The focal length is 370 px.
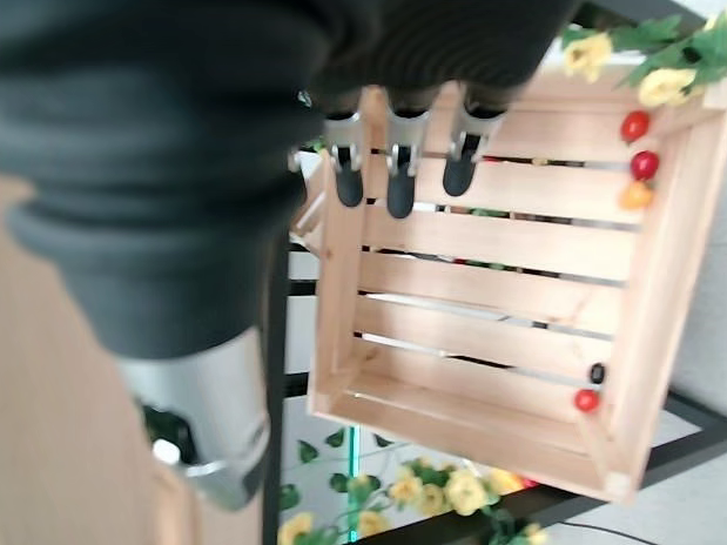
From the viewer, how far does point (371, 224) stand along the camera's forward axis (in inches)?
20.52

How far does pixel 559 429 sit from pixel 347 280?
31.9 centimetres

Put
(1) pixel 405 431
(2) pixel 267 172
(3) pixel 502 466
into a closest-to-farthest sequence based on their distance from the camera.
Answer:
(2) pixel 267 172 < (3) pixel 502 466 < (1) pixel 405 431

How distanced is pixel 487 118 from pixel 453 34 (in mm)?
68

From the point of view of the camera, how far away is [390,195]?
7.75 inches

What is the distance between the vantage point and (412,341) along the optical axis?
0.523 m

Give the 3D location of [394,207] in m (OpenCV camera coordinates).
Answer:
(0.016, -0.034, 0.200)

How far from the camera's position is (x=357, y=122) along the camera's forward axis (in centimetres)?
15.5

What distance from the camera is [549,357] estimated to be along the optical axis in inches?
18.59

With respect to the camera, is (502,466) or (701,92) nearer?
(701,92)

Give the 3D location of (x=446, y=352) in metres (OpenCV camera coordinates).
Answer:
(0.114, 0.111, 0.510)

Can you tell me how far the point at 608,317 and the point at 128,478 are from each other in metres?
0.489

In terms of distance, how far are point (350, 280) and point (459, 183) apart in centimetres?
33.5

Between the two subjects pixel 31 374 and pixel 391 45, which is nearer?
pixel 391 45

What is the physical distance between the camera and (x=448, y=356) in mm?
510

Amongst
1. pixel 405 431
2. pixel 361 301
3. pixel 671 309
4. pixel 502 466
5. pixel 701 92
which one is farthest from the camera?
pixel 361 301

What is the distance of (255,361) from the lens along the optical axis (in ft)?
0.223

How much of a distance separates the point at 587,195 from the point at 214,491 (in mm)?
489

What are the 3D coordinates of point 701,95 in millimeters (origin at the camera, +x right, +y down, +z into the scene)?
(263, -137, 305)

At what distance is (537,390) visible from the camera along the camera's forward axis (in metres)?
0.480

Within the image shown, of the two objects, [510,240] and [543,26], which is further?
[510,240]

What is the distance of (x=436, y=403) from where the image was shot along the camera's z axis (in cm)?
48.9

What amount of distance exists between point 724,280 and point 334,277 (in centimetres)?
68.3
